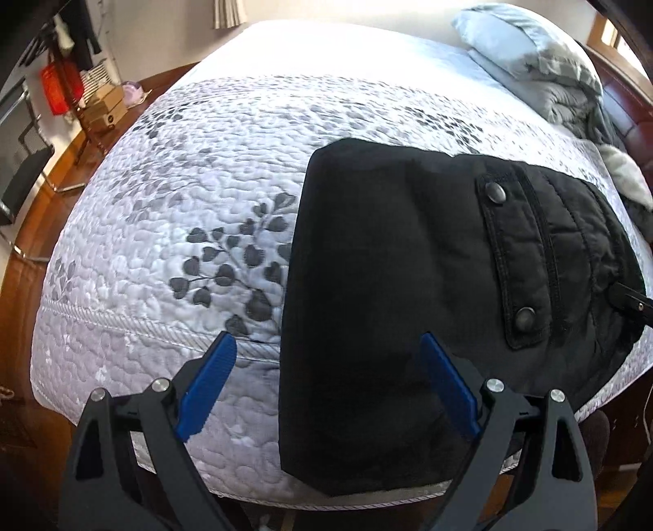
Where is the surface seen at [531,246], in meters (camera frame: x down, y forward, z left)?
(-0.014, 0.116, -0.124)

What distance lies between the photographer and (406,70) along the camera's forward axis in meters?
0.56

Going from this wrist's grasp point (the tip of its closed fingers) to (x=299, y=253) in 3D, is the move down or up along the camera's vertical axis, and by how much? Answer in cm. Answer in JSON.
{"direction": "up", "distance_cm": 4.4}

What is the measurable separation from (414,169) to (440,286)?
3.04 inches

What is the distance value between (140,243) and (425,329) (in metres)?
0.29

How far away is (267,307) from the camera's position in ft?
0.70

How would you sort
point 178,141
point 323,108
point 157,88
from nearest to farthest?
point 178,141, point 323,108, point 157,88

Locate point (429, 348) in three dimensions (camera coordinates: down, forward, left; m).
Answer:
(0.034, 0.098, -0.043)

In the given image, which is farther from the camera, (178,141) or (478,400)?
(178,141)

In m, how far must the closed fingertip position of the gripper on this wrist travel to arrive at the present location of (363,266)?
0.04

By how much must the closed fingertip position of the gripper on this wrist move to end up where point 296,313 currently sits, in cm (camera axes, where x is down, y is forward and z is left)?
(-1.0, 0.9, 1.8)

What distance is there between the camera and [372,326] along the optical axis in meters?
0.12

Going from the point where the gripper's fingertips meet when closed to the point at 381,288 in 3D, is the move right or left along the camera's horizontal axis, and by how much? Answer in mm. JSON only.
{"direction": "right", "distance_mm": 28}

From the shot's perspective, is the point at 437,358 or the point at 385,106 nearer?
the point at 437,358

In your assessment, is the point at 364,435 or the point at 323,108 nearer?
the point at 364,435

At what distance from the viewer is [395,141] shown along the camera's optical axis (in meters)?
0.34

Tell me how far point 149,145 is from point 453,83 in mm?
828

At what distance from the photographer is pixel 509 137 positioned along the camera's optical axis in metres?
0.42

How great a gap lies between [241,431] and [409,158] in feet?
0.80

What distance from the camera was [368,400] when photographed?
113mm

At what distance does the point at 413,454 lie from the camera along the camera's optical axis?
0.326 feet

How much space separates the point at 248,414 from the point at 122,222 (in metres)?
0.28

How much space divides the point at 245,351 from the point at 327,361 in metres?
0.10

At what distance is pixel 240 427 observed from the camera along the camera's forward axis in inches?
6.62

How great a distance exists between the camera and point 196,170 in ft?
0.93

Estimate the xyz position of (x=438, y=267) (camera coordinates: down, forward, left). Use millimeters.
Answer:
(-1, 128, -60)

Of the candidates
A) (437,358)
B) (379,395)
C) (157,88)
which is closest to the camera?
(437,358)
